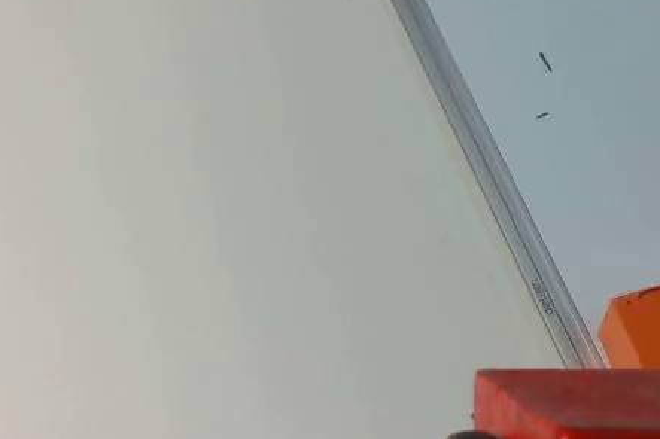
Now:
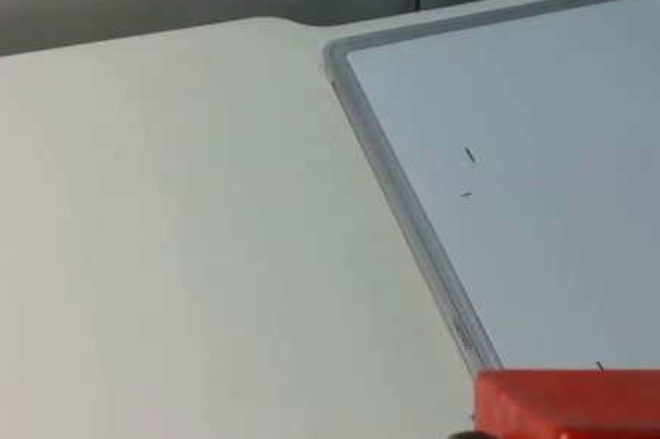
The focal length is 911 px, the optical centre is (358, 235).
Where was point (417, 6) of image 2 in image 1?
out of view
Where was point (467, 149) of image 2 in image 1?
[541, 54]
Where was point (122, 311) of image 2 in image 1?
[168, 283]
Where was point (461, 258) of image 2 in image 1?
[536, 197]
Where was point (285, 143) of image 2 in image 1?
[329, 57]
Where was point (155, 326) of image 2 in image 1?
[204, 299]
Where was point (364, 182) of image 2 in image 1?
[422, 103]
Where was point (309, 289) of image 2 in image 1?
[367, 245]
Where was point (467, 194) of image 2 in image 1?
[541, 112]
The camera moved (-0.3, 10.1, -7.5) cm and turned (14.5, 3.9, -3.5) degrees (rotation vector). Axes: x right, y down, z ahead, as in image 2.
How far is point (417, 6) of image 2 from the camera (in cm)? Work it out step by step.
Match in image 1: out of view, so can't triangulate
Estimated depth ≈ 87.7 cm
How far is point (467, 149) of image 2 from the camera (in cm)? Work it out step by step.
Match in image 1: (541, 54)
Lens distortion: small
Corrected for the turn = (541, 54) rotated by (-14.5, -3.9, 3.5) degrees = (478, 297)
Parallax in y = 297 - 149 = 148 px
Pixels from centre = 297 - 235 = 62 px
Depth = (focal length × move down - pixels from centre × move ahead) / parallax = (911 × 10.1 - 62 × (-7.5)) / 148 = (9201.1 - (-465)) / 148 = 9666.1 / 148 = 65.3 cm
